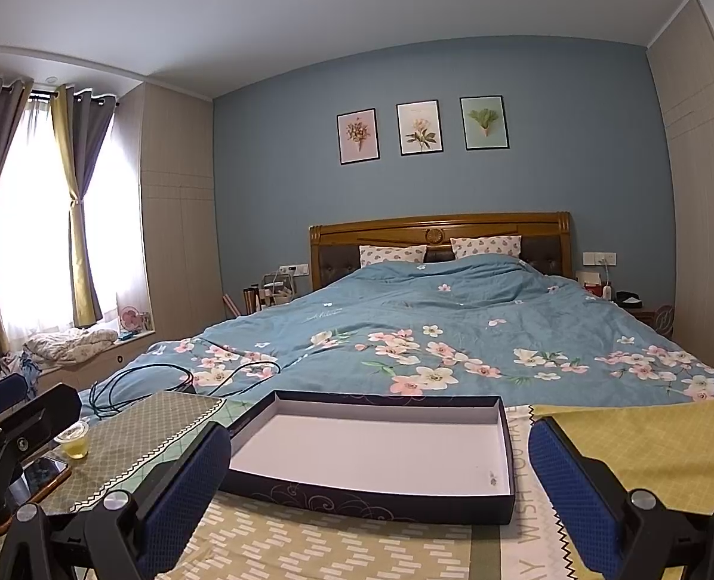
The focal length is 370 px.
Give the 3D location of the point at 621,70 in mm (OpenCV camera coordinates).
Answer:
(1888, -1696, 1809)

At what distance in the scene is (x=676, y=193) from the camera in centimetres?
178.1

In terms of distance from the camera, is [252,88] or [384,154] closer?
[384,154]

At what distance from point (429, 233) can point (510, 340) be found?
4.834ft

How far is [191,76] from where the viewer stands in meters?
2.38

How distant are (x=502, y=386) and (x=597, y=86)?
2.53 metres

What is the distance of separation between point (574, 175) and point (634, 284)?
2.870ft

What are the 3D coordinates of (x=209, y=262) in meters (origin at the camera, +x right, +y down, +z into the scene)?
(-1.272, -0.251, 2.997)

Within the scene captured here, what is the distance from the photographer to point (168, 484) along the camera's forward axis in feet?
0.23

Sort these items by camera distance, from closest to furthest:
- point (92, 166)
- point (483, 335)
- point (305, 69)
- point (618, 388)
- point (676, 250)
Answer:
point (618, 388) < point (483, 335) < point (676, 250) < point (92, 166) < point (305, 69)

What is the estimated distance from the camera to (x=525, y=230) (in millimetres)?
2183

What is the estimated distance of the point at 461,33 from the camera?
2136 mm

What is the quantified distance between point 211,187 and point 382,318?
99.63 inches

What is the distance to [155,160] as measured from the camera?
239.7 cm

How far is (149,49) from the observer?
1.81 m

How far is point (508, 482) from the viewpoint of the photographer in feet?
0.85

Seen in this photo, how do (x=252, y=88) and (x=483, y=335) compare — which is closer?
(x=483, y=335)

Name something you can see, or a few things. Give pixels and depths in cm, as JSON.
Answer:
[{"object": "patterned cloth", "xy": [351, 554], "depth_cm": 22.3}]
